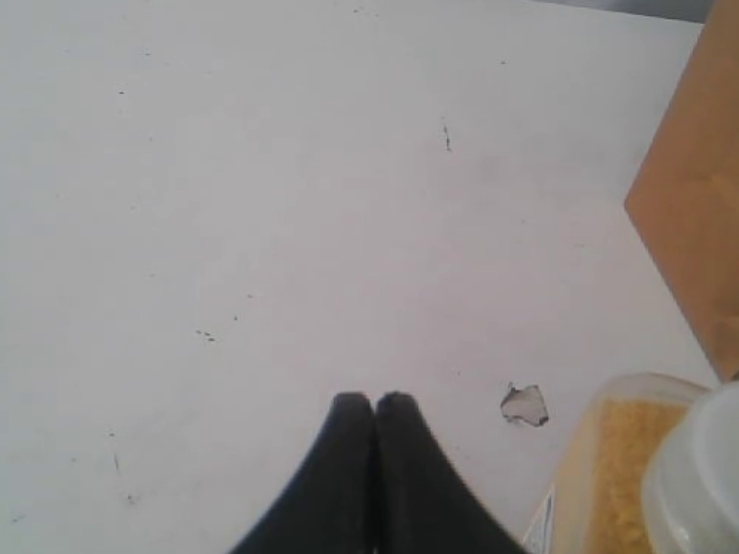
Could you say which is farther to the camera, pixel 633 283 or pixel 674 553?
pixel 633 283

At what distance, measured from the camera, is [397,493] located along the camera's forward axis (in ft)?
0.29

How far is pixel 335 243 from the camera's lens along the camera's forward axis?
1.290ft

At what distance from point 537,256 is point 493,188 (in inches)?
2.49

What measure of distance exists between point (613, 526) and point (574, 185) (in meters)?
0.35

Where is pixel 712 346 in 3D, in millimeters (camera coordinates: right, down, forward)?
(165, 33, 357)

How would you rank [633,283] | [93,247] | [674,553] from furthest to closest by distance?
[633,283] > [93,247] > [674,553]

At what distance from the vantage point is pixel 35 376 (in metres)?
0.30

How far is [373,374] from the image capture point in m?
0.33

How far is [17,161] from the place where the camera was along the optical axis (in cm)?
40.6

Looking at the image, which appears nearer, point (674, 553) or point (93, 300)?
point (674, 553)

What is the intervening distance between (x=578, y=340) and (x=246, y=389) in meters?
0.17

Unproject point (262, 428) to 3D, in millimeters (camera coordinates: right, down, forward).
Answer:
(-43, 61, 301)

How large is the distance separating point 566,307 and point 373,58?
0.27 meters

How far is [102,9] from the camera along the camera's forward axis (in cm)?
55.7

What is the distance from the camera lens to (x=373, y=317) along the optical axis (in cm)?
35.6

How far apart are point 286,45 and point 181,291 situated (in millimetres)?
278

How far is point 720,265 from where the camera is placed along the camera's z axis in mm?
348

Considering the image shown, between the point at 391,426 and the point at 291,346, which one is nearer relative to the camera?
the point at 391,426

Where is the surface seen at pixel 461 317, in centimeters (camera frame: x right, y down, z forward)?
(4.5, 2.0, 36.5)

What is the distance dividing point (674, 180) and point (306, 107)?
23.7cm

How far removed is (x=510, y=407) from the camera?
32.7cm

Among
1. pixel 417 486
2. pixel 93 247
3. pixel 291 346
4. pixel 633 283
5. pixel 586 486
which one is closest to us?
pixel 417 486
